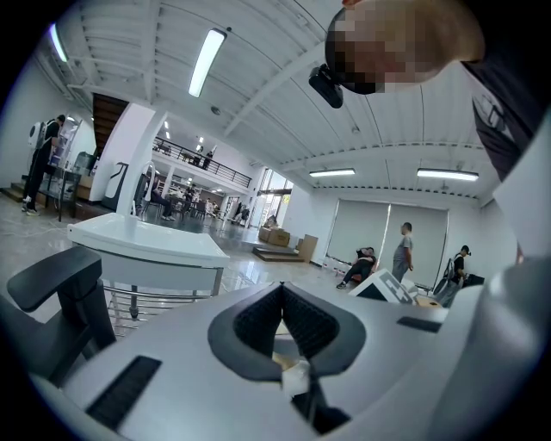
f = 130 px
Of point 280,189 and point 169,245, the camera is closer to point 169,245.
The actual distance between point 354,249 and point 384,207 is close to 1.63m.
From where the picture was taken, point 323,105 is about 1.50m away.
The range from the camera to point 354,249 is 3.77m.
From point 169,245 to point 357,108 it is 2.49m.
